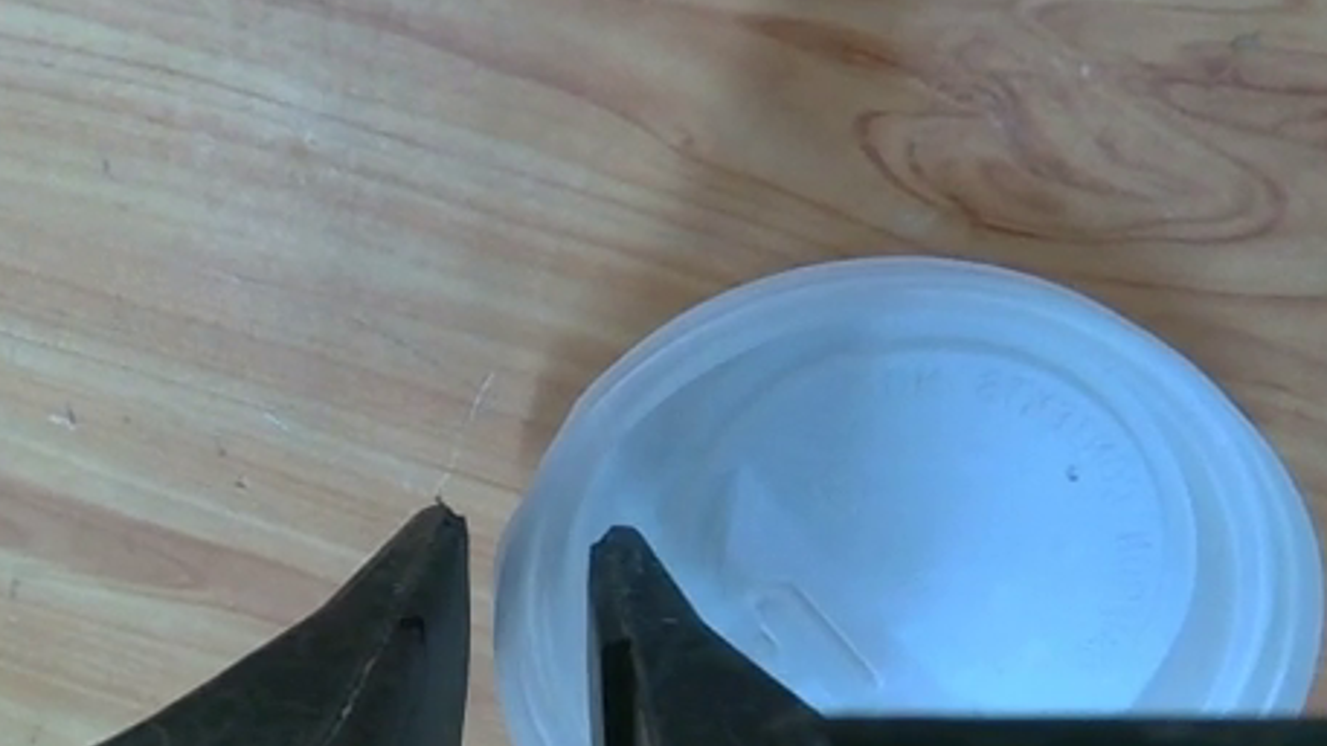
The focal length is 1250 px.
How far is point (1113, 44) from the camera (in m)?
0.131
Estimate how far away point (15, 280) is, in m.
0.167
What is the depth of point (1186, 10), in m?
0.128
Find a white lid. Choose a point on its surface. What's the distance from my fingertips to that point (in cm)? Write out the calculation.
Where the fingertips would meet: pixel (524, 539), depth: about 14.9 cm
White lid: pixel (968, 509), depth: about 14.9 cm
Ahead = object depth - fingertip depth = 14.9 - 14.9 = 0.0 cm
Right of the fingertips: about 5.3 cm
Down from the fingertips: about -0.3 cm
Distance = sqrt(ahead^2 + right^2 + down^2) = sqrt(0.0^2 + 5.3^2 + (-0.3)^2) = 5.3 cm
